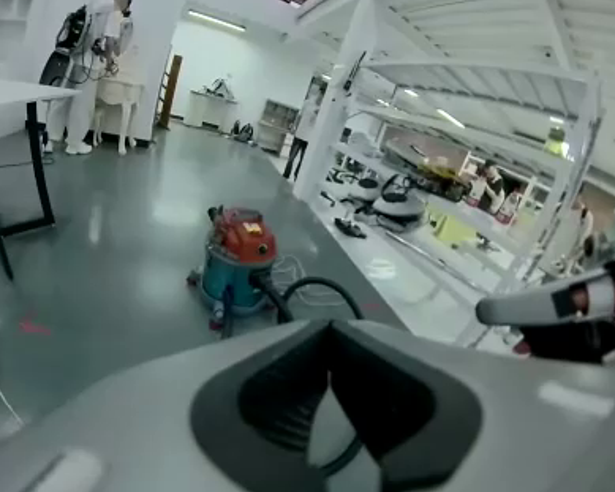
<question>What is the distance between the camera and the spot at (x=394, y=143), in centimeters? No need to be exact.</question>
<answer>175</answer>
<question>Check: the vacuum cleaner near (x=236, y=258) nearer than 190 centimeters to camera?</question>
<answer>yep</answer>
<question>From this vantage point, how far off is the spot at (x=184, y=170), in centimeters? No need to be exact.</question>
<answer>230</answer>
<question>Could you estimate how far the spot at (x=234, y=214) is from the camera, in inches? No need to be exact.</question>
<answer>39</answer>
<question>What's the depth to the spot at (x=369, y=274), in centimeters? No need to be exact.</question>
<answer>193</answer>
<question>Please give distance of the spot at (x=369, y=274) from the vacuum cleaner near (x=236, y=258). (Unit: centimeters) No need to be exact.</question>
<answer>129</answer>
